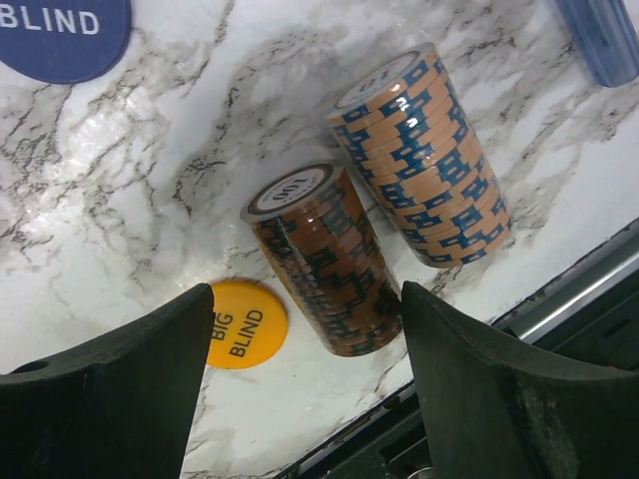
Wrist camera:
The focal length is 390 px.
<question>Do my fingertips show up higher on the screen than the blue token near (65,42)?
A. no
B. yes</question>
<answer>A.</answer>
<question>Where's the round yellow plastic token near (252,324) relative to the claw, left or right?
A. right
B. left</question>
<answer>B.</answer>
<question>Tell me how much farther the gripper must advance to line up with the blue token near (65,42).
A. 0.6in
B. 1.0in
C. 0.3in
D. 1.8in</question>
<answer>D.</answer>
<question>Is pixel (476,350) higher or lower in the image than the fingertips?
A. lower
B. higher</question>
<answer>A.</answer>
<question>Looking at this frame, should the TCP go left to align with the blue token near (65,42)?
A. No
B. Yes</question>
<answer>B.</answer>
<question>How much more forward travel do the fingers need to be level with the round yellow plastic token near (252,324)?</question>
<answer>0.2in.</answer>
